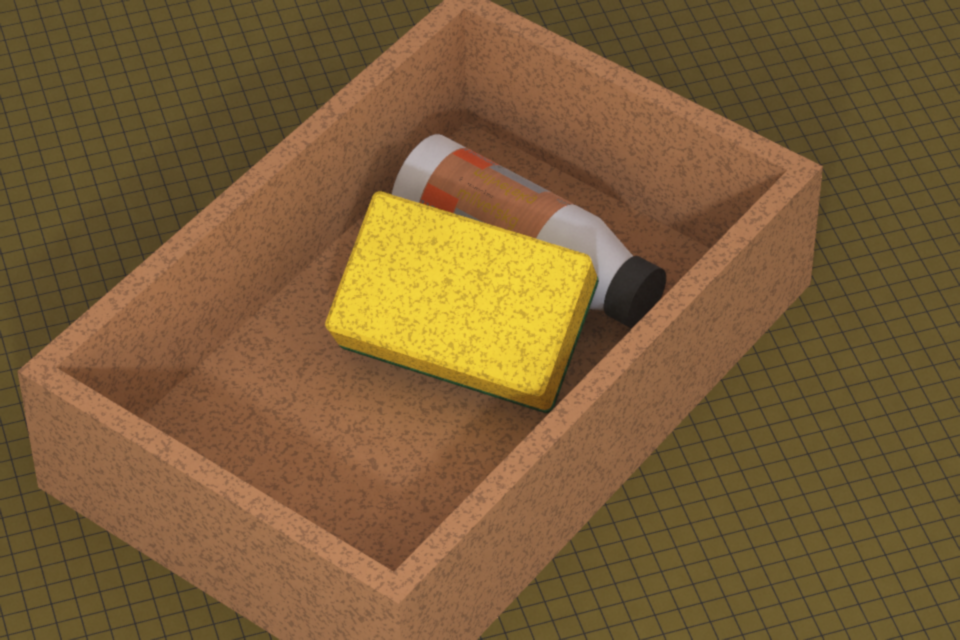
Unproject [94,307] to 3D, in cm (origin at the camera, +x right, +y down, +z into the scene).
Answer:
(-16.2, -0.5, 127.1)

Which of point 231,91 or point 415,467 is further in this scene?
point 231,91

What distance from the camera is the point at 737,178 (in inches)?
53.12

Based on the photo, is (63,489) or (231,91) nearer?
(63,489)

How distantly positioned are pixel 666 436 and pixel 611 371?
0.08 meters

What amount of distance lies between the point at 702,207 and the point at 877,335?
0.10 m

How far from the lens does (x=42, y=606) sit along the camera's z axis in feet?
4.13

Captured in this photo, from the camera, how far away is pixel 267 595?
1229mm

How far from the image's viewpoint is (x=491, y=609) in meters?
1.24

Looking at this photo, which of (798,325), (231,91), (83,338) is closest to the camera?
(83,338)

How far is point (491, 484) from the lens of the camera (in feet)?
3.95

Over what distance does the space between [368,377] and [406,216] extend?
76 millimetres

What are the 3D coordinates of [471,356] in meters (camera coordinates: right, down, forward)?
(-0.004, 0.016, 1.297)

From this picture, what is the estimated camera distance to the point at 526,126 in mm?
1423

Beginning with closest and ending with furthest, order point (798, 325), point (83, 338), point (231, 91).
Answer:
1. point (83, 338)
2. point (798, 325)
3. point (231, 91)

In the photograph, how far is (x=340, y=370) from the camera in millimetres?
1343

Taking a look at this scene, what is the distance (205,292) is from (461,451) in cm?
13.2

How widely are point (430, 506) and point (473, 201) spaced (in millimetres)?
150

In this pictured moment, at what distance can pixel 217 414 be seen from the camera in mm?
1326

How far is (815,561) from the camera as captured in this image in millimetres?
1272

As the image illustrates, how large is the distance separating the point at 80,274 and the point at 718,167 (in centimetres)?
29.6

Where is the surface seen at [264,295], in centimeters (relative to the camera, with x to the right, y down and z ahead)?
(-9.7, -1.1, 136.6)

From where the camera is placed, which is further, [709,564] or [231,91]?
[231,91]
